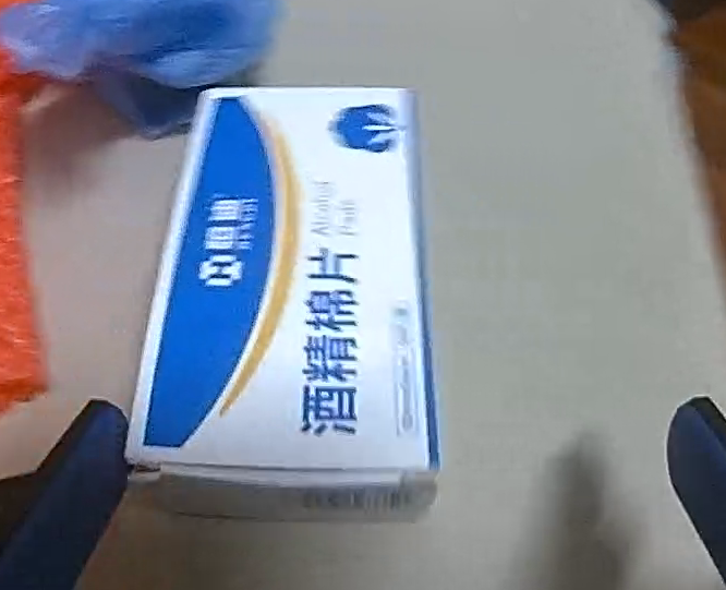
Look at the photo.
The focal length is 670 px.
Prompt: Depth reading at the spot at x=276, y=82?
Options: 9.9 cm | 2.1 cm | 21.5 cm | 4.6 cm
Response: 21.5 cm

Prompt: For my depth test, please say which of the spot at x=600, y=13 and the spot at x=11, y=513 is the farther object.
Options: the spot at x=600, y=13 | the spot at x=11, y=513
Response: the spot at x=600, y=13

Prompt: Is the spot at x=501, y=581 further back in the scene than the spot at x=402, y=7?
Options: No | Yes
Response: No

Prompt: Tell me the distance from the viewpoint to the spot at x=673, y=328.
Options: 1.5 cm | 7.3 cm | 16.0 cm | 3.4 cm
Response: 16.0 cm

